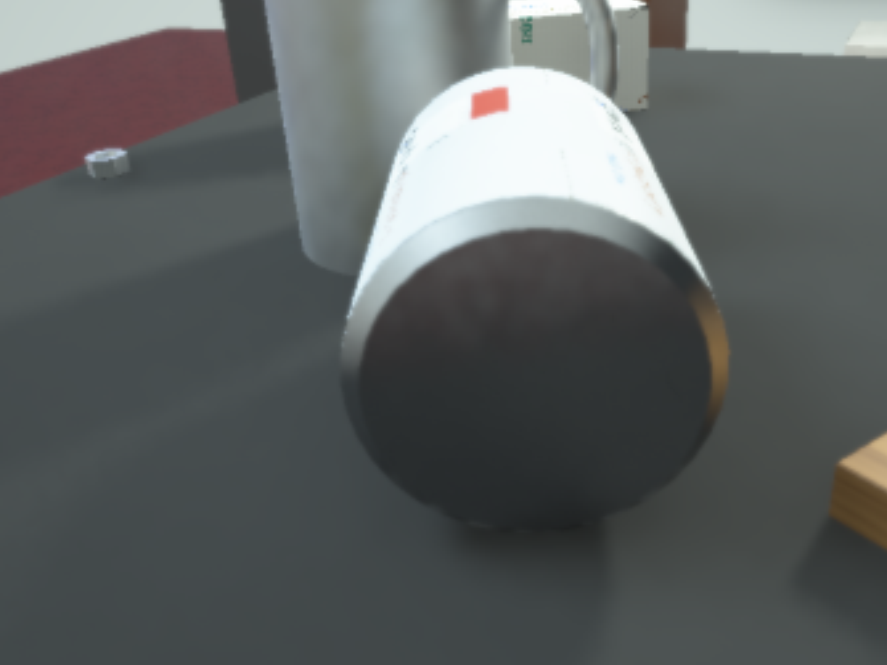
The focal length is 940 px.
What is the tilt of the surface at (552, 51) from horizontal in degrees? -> 90
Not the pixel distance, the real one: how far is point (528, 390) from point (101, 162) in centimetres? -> 31.8
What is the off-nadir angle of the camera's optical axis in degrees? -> 62
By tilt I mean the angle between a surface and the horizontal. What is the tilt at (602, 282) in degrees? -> 90
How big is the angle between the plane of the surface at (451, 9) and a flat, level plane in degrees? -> 90
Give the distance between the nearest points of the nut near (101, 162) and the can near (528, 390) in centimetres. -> 21.1
